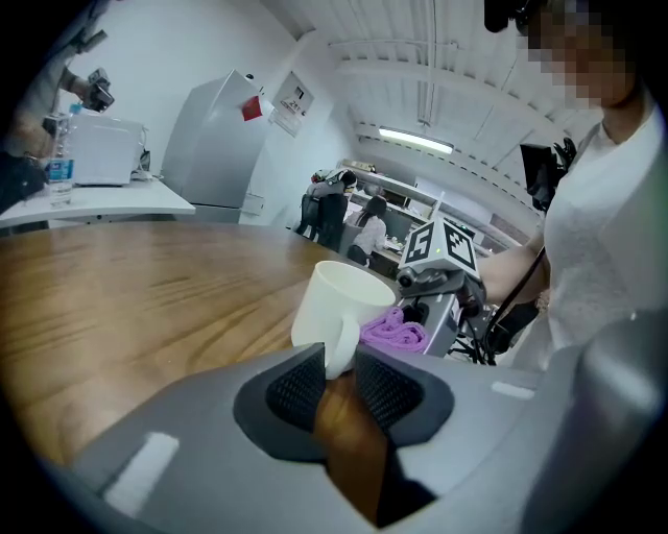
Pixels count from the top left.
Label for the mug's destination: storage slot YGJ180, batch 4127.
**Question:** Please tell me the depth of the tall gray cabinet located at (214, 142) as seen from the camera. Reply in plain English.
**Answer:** The tall gray cabinet located at (214, 142) has a depth from the camera of 702mm.

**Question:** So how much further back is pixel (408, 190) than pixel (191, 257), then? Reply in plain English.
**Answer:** The depth gap between pixel (191, 257) and the farther pixel (408, 190) is 2512mm.

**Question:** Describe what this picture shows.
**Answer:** A gripper reaches toward a pale mug on a wooden table next to a purple cloth, with people, a refrigerator and shelves in the room around it.

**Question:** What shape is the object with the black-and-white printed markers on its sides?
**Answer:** A cube

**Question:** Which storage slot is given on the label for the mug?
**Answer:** YGJ180

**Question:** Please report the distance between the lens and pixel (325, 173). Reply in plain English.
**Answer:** Pixel (325, 173) lies at roughly 1240mm from the camera.

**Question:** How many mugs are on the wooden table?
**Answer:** There is one mug on the table.

